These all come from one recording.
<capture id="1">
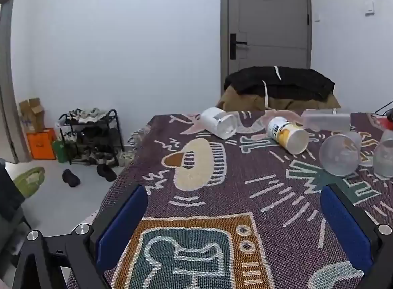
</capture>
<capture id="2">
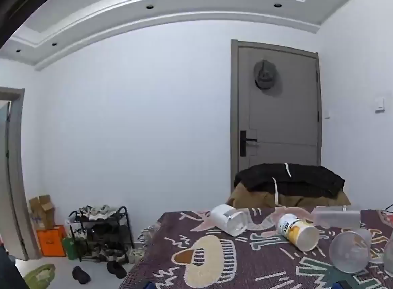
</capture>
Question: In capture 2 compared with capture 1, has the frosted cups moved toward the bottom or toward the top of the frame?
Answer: toward the bottom

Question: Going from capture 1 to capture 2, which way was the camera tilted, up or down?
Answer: up

